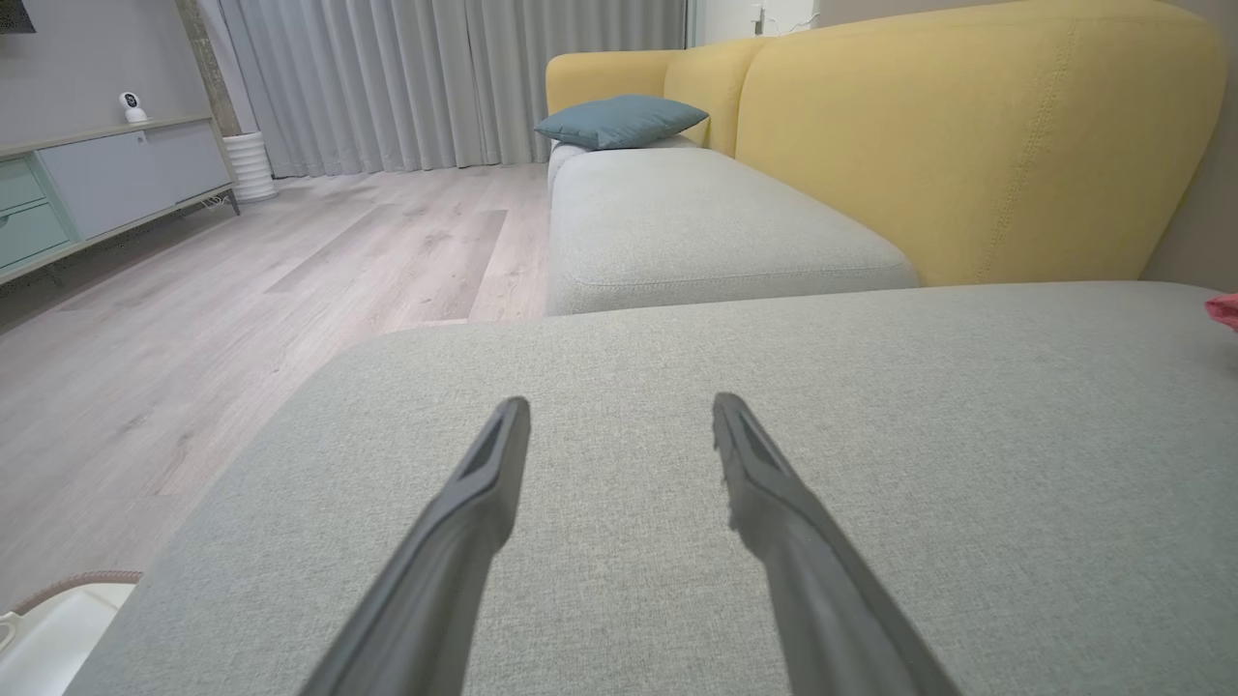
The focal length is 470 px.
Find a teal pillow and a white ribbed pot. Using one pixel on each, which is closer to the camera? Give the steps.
Teal pillow: pixel (633, 119), depth ≈ 163.5 cm
White ribbed pot: pixel (247, 151), depth ≈ 265.9 cm
Compare the depths: 163.5 < 265.9
Answer: teal pillow
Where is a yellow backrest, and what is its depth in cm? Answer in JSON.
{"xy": [994, 127], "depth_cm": 60.6}
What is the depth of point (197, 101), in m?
2.59
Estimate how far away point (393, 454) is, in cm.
32.0
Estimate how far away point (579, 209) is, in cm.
93.8
